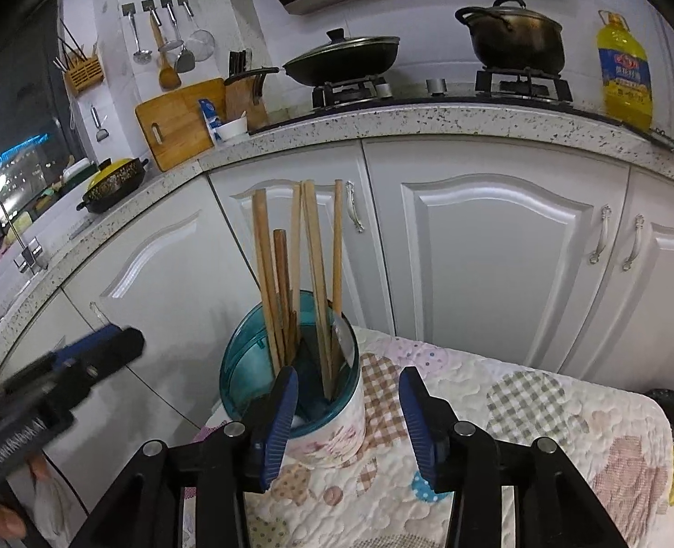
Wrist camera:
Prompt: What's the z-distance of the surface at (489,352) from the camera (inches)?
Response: 23.3 in

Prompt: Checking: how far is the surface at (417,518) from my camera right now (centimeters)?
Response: 17.6 cm

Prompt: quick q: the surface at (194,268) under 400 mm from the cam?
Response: No

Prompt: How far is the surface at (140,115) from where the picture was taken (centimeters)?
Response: 66.6 cm

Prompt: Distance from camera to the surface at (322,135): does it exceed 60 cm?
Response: No

